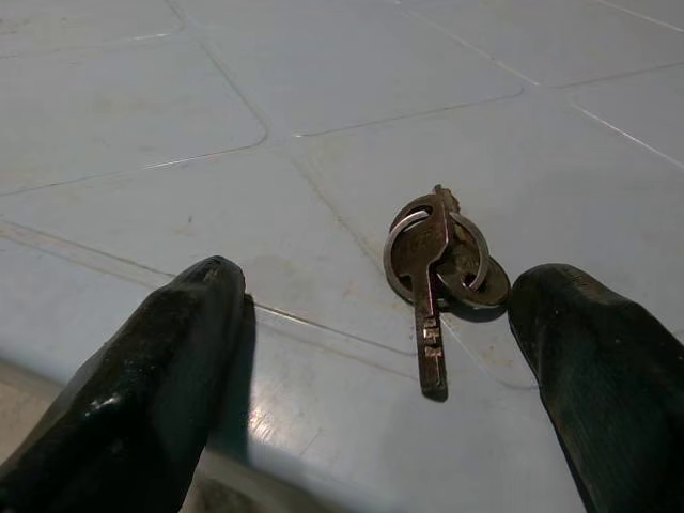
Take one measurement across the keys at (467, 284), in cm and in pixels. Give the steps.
Actual size ≈ 2.7 cm
Edge pixels: (408, 303), (505, 272)
Size in pixels = √((505 − 408)² + (303 − 272)²) = 102 px
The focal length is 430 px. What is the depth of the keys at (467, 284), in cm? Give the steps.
Depth = focal length × actual size / size in pixels = 430 × 2.7 / 102 = 11.4 cm
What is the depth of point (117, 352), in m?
0.064
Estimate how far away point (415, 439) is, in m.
0.084
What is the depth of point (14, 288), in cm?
10.4
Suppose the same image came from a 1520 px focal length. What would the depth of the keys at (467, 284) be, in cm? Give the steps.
Depth = focal length × actual size / size in pixels = 1520 × 2.7 / 102 = 40.2 cm
